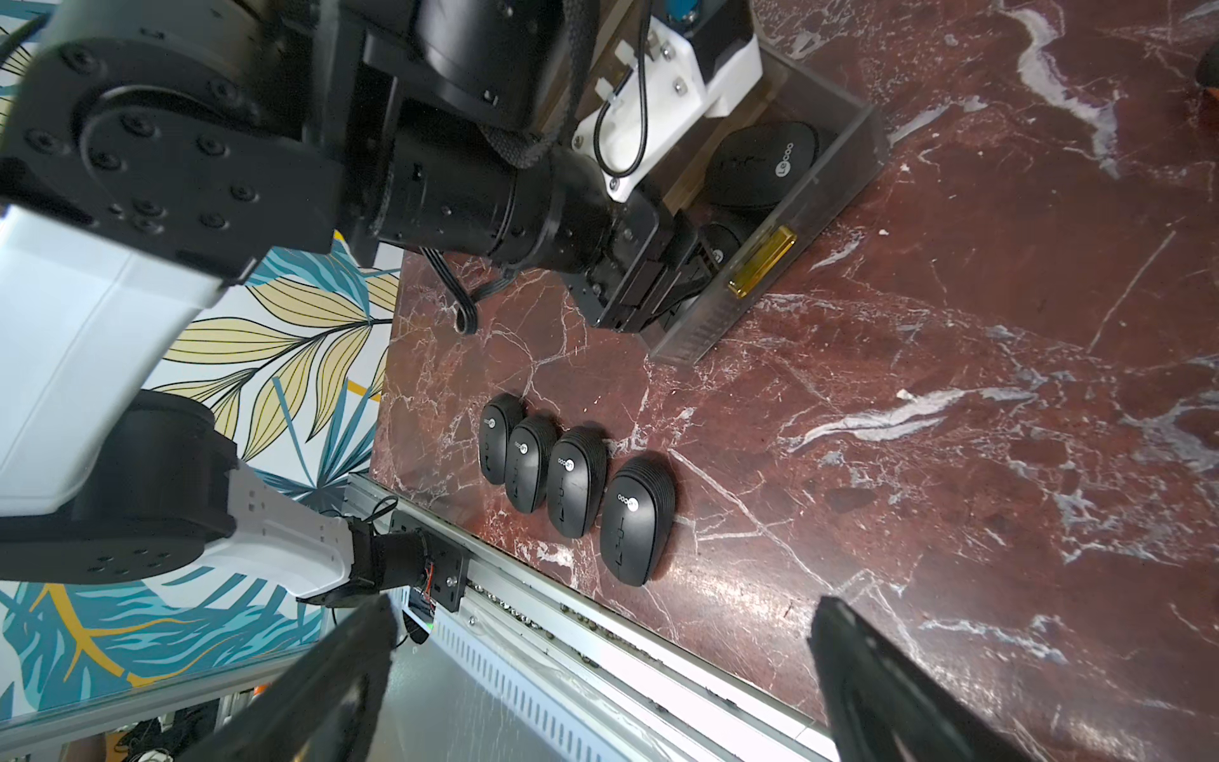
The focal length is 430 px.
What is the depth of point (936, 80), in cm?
27.4
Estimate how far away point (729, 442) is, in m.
0.333
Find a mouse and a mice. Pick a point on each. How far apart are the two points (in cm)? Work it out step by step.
Mouse: pixel (640, 493), depth ≈ 34.4 cm
Mice: pixel (535, 435), depth ≈ 43.7 cm
Offset across the image ≈ 10.3 cm
Depth offset = 43.7 − 34.4 = 9.3 cm
Straight-line distance = √(offset across the image² + depth offset²) = √(10.3² + 9.3²) = 13.9 cm
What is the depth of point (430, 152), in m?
0.157
